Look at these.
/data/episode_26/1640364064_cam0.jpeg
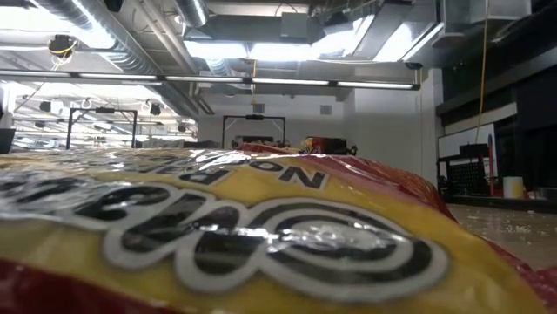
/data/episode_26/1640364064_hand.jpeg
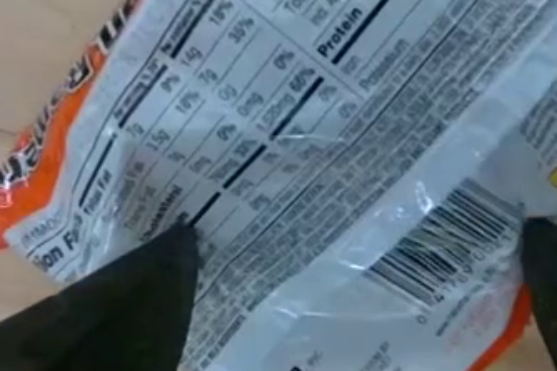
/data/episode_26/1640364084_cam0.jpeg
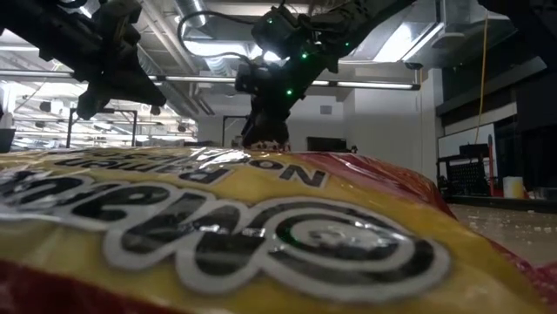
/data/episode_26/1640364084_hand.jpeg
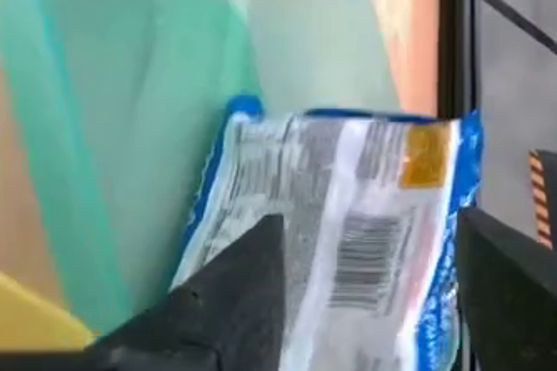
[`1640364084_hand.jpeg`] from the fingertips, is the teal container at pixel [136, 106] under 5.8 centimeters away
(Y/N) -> N
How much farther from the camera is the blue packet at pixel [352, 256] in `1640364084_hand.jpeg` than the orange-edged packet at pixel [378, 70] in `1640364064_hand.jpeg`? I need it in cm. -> 7.5
